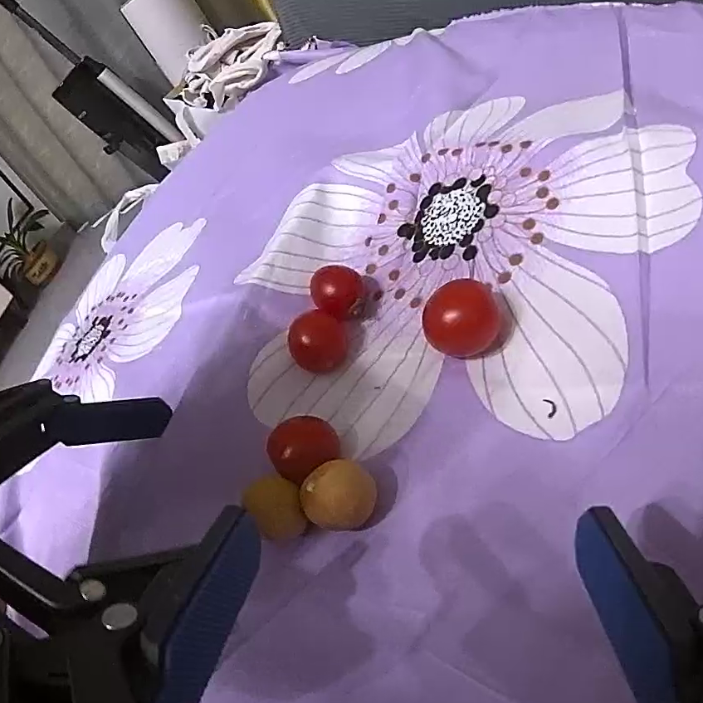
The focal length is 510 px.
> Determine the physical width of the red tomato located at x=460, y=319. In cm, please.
3.1 centimeters.
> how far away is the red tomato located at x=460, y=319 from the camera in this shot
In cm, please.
19.5 centimeters.
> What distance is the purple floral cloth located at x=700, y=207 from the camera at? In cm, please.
18.1 centimeters.
